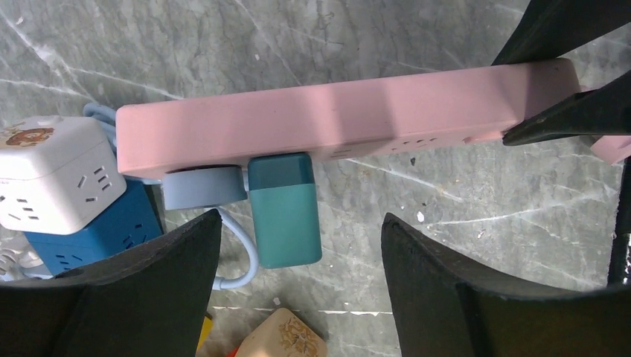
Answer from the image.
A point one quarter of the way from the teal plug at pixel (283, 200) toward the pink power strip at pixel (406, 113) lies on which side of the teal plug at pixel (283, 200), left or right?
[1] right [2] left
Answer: 1
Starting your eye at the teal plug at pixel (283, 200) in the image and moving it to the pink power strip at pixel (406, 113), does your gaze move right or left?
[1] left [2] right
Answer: 2
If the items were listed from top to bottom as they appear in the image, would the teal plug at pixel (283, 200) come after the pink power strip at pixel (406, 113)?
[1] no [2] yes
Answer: 2
